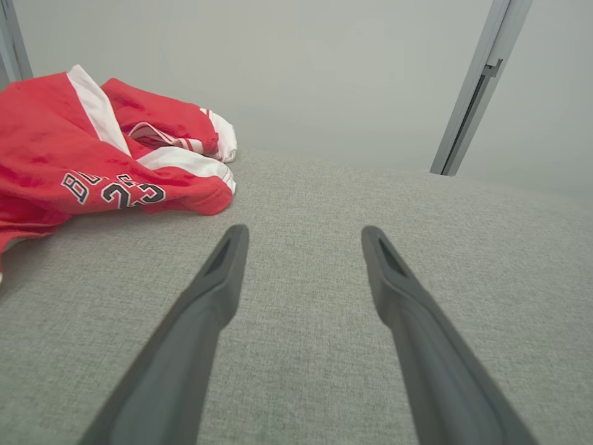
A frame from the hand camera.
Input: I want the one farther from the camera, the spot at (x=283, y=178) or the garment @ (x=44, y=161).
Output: the spot at (x=283, y=178)
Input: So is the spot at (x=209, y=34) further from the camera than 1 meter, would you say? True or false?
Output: false
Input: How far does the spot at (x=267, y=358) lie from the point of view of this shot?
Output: around 17.6 centimeters
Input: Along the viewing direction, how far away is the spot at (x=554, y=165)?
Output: around 64.9 centimeters
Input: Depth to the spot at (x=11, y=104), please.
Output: around 25.4 centimeters
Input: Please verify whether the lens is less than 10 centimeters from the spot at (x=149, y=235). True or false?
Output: false
